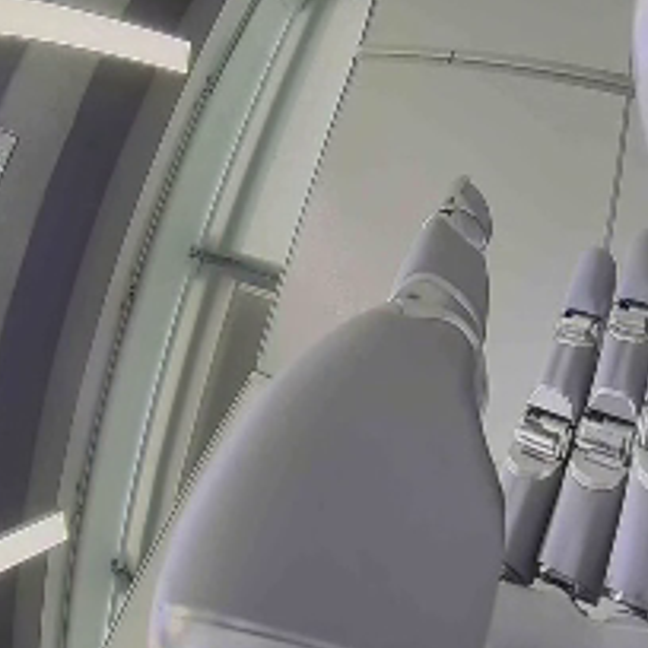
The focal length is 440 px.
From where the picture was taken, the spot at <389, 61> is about 1.30m away.
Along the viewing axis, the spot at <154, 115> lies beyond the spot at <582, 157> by 0.96m.
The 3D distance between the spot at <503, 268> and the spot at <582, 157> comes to 0.32m.
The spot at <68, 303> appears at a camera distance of 1.90m.
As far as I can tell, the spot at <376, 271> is 1.19m from the camera.
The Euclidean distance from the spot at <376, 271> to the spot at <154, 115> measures 1.34m.
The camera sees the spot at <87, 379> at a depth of 1.79m.
